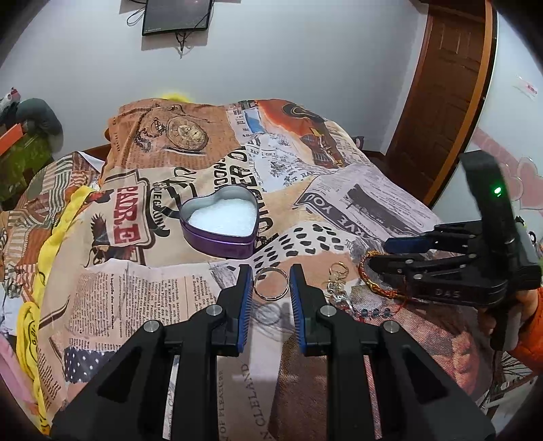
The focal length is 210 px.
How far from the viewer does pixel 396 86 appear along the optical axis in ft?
4.83

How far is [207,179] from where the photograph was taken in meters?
0.32

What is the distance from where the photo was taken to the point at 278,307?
0.16 meters

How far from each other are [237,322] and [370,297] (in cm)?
14.0

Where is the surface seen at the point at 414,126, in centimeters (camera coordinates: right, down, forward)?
(137.4, -89.0, 151.6)

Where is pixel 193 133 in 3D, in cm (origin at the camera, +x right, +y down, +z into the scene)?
(-22.1, -23.9, 52.3)

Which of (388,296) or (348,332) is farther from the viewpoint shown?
(388,296)

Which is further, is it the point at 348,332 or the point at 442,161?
the point at 442,161

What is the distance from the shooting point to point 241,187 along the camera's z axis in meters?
0.28

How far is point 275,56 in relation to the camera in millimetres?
1086

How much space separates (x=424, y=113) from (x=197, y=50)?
1.93 metres

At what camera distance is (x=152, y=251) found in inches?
8.85

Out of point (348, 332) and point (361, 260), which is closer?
point (348, 332)

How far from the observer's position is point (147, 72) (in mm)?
870

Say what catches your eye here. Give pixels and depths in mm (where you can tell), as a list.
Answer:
- silver ring (270, 283)
- gold clasp keychain (336, 278): 183 mm
- newspaper-print bedspread (136, 305): 161 mm
- purple heart-shaped tin (221, 224): 244 mm
- red-and-gold braided bracelet (366, 278)

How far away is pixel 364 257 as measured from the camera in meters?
0.20

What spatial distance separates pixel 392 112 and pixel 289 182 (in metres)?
2.10

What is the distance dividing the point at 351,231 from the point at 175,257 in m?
0.21
